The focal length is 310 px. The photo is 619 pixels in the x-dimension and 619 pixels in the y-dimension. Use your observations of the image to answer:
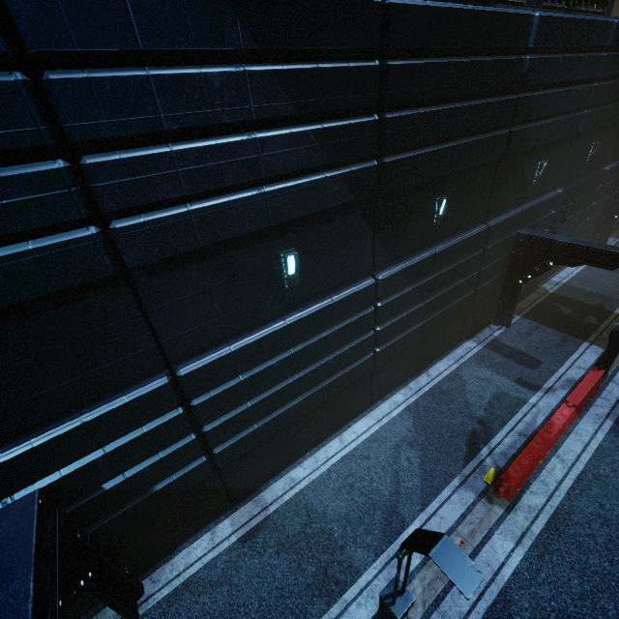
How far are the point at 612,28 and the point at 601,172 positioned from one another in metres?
7.61

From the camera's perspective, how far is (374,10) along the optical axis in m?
5.84

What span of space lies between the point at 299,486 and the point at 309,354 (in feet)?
15.7

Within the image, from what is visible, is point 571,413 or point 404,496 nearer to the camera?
point 404,496

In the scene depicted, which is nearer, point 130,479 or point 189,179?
point 189,179

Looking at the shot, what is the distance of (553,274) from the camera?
19656 millimetres

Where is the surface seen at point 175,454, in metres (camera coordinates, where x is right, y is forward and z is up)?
(-3.15, 7.28, -3.40)

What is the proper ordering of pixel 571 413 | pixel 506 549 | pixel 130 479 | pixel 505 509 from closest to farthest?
pixel 130 479, pixel 506 549, pixel 505 509, pixel 571 413

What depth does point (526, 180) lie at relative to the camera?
12.5 metres

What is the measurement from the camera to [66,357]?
5316 millimetres

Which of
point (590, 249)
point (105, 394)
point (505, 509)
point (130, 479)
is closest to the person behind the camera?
point (105, 394)

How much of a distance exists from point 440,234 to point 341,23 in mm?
6746

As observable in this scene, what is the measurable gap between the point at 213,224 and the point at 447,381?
11684mm

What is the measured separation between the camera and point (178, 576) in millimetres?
8414

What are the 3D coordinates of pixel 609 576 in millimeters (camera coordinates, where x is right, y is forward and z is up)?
(7357, 7582, -6551)

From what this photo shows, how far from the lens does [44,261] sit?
14.7 ft

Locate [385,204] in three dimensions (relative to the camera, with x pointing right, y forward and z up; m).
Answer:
(2.05, 8.37, 2.84)

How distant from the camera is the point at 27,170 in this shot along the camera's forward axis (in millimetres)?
4012

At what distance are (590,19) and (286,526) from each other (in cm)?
1889

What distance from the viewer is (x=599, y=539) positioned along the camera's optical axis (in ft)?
27.0

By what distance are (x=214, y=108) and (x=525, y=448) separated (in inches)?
477

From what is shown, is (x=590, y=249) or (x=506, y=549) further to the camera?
(x=590, y=249)

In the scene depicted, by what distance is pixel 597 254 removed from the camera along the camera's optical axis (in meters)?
11.6
